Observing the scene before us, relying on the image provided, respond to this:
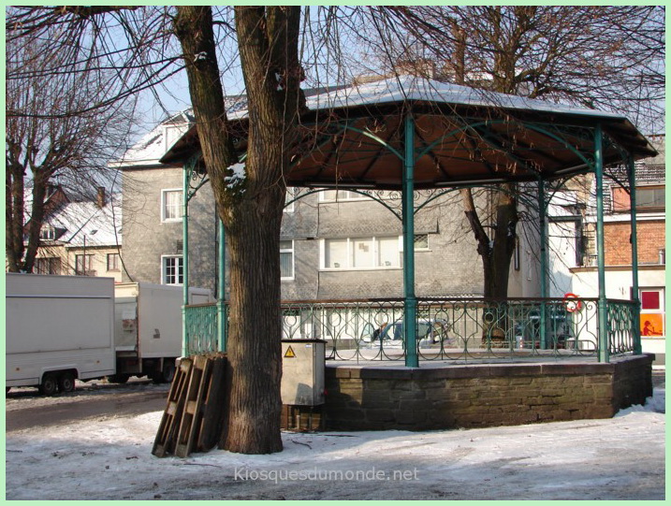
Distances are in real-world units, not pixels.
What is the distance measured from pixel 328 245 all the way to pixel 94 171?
10.9 meters

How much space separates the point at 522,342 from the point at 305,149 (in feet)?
21.2

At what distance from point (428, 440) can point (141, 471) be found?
364cm

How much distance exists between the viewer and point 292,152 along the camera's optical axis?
34.7 ft

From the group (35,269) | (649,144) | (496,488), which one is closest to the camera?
(496,488)

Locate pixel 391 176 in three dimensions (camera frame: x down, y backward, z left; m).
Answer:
(-1.65, -17.00, -1.20)

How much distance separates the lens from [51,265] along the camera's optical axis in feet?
130

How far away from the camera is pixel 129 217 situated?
36.9 meters

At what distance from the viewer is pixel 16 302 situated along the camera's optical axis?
19.9m

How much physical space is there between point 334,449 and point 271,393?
1.11 m

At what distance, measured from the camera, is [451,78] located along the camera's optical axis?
17422 millimetres

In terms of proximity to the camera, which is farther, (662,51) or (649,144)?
(662,51)

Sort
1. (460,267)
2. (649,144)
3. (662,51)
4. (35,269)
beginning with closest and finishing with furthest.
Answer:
(649,144) → (662,51) → (460,267) → (35,269)

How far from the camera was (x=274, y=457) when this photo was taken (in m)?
9.42

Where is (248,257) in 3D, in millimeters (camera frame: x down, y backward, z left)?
(58, -9766, 1072)

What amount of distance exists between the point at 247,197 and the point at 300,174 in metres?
6.57

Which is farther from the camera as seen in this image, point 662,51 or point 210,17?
point 662,51

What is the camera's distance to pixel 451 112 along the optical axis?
462 inches

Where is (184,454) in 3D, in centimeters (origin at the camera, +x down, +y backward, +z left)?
(241, -950, 181)

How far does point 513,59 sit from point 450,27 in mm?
5777

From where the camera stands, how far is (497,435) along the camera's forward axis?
10.5 metres

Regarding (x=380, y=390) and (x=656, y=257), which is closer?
(x=380, y=390)

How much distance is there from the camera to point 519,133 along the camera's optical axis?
13031 mm
